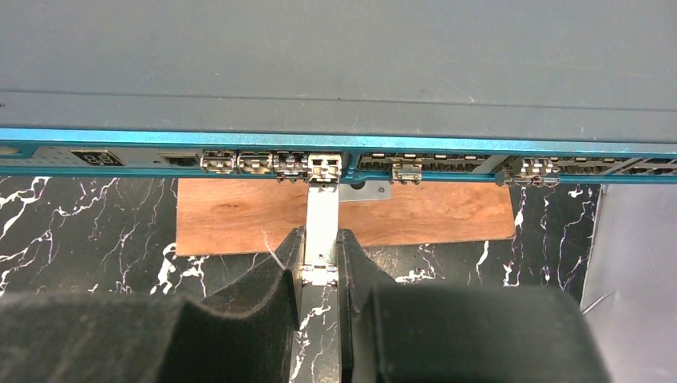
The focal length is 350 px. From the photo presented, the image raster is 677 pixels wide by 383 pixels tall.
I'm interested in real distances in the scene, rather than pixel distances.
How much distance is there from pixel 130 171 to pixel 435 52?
0.491 ft

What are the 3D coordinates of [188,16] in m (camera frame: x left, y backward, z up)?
(0.064, -0.147, 0.077)

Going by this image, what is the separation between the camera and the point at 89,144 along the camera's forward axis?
128mm

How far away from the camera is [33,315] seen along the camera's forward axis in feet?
0.106

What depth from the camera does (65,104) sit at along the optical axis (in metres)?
0.130

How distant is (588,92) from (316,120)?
0.402 feet

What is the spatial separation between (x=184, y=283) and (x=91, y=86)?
0.338 m

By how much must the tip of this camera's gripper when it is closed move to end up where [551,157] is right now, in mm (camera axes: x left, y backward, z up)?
(-107, -12, 35)

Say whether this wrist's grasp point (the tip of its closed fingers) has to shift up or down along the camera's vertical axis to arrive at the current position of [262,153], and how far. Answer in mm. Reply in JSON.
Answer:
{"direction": "up", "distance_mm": 34}

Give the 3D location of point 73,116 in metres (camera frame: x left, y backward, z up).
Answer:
(0.100, -0.129, 0.030)

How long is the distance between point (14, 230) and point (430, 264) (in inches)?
20.34

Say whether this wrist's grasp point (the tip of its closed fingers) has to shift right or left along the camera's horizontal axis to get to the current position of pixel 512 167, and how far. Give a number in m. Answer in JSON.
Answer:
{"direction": "right", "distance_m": 0.088}

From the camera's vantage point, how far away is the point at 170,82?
0.448 ft

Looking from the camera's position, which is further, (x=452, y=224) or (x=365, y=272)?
(x=452, y=224)

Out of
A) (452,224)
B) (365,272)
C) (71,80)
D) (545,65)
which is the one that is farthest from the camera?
(452,224)

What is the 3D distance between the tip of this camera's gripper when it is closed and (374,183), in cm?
31.2

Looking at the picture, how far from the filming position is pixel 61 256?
41.3cm

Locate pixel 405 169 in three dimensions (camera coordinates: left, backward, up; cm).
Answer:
(-3.0, -15.7, 1.2)

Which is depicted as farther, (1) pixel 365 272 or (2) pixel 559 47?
(2) pixel 559 47

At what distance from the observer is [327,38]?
0.149 metres

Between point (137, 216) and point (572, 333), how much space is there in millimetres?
486

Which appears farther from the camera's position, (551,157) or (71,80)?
(551,157)

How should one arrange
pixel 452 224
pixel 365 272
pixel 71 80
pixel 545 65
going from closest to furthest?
pixel 365 272
pixel 71 80
pixel 545 65
pixel 452 224

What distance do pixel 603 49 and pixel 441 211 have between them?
1.028 ft

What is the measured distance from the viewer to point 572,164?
0.544ft

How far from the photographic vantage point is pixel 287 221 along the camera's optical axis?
17.20 inches

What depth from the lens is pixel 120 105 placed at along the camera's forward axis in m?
0.132
